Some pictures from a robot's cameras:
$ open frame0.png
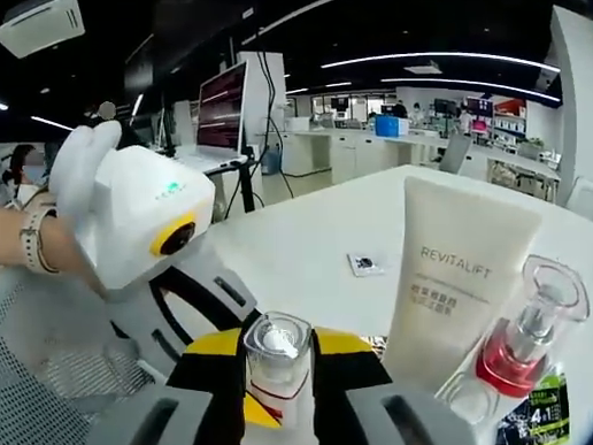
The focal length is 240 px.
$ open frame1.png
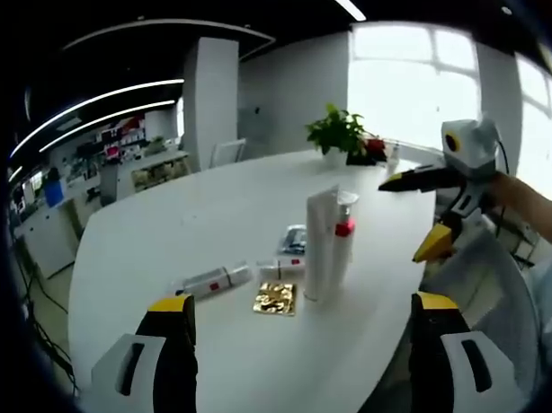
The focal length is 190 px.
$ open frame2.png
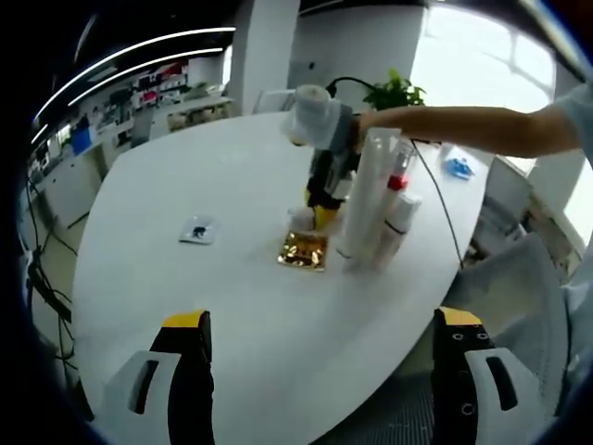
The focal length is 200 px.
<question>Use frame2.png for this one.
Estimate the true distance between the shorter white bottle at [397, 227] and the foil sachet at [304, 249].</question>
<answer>Measured point to point, the shorter white bottle at [397, 227] and the foil sachet at [304, 249] are 5.2 inches apart.</answer>
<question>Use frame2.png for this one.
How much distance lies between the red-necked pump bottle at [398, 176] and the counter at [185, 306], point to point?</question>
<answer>A string stretched from the red-necked pump bottle at [398, 176] to the counter at [185, 306] would measure 11.6 inches.</answer>
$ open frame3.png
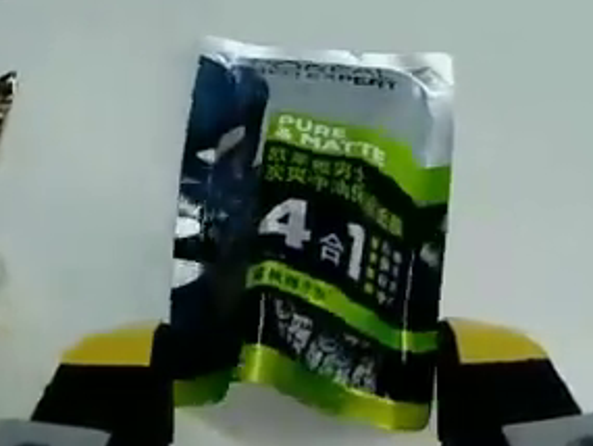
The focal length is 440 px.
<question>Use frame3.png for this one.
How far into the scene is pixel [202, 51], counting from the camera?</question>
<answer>The scene depth at pixel [202, 51] is 7.7 inches.</answer>
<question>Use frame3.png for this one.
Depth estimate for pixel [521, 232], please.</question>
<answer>The depth of pixel [521, 232] is 5.6 inches.</answer>
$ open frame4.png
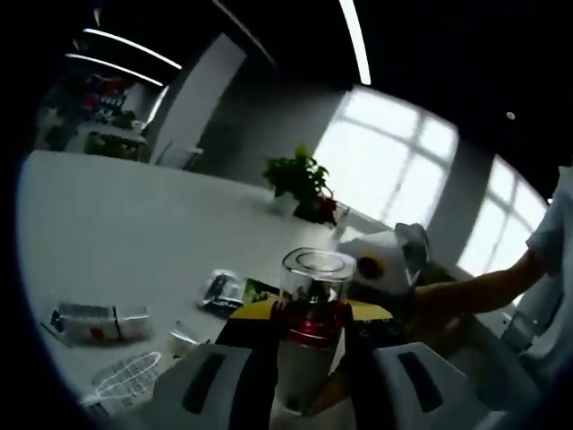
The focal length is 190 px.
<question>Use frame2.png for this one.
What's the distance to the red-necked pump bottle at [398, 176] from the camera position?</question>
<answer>The red-necked pump bottle at [398, 176] is at a depth of 8.0 inches.</answer>
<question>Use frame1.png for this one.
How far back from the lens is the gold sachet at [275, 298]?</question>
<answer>From where the picture was taken, the gold sachet at [275, 298] is about 10.9 inches away.</answer>
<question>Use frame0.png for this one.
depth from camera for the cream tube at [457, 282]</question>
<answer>Looking through the camera, the cream tube at [457, 282] is about 3.1 inches away.</answer>
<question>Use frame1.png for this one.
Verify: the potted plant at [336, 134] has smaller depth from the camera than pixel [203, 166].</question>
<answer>Yes.</answer>
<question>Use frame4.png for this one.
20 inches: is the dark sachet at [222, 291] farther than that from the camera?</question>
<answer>No.</answer>
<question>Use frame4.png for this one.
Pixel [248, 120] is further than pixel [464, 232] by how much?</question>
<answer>The depth of pixel [248, 120] minus the depth of pixel [464, 232] comes out to 28.9 inches.</answer>
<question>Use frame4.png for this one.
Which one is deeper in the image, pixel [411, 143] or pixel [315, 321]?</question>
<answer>Of pixel [315, 321] and pixel [411, 143], the one sitting further away is pixel [411, 143].</answer>
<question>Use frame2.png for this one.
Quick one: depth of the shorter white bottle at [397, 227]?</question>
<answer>Seen from the camera, the shorter white bottle at [397, 227] lies at a depth of 8.3 inches.</answer>
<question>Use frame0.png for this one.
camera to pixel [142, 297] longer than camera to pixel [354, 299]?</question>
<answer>No.</answer>
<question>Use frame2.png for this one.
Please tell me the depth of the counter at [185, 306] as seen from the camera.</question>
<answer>The counter at [185, 306] has a depth from the camera of 7.4 inches.</answer>
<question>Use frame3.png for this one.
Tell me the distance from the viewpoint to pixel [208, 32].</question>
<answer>In camera coordinates, pixel [208, 32] has a depth of 8.0 inches.</answer>
